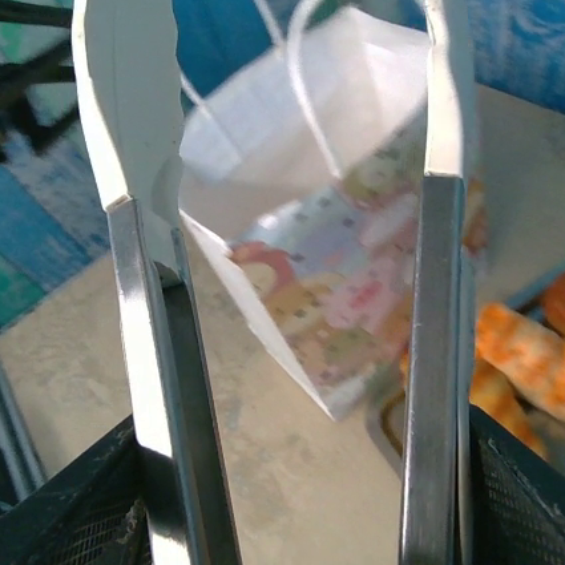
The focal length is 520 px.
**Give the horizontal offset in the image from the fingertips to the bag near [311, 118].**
0.005 m right

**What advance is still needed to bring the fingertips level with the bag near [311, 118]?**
around 0.366 m

